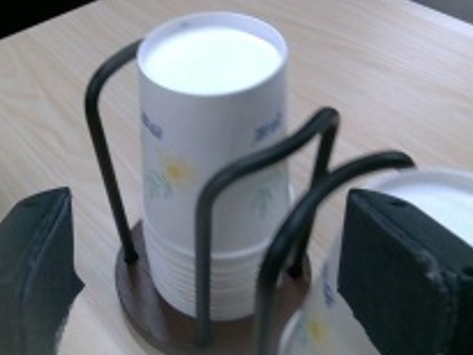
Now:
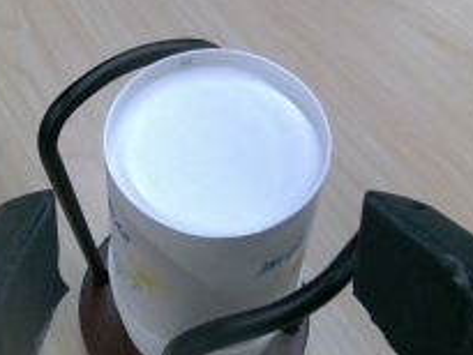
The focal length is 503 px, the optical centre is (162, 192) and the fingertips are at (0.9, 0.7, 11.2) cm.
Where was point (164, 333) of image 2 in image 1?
[191, 242]
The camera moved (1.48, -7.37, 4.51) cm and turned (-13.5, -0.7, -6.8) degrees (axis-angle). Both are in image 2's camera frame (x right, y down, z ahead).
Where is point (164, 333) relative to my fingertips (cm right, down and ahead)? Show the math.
Match in image 1: (191, 242)
Lens distortion: small
Without the rotation = (191, 242) rotated by (13.5, 0.7, 6.8) degrees = (198, 127)
Disparity in y = 127 - 333 = -206 px
Pixels from centre = 127 - 192 = -65 px
Depth = (focal length × move down - pixels from centre × move ahead) / disparity = (503 × (-7.37) - (-65) × 4.51) / (-206) = (-3707.11 - (-293.15)) / (-206) = -3413.96 / (-206) = 16.6 cm
Right of the camera = (x - centre x) × depth / focal length = (164 - 162) × 16.6 / 503 = 0.1 cm
Down from the camera = (y - centre y) × depth / focal length = (333 - 192) × 16.6 / 503 = 4.7 cm
Offset = (right, down, depth) - fingertips = (0.1, 4.7, 16.6) - (0.9, 0.7, 11.2) = (-0.8, 4.0, 5.4) cm
Would the fingertips close on that exact spot? no
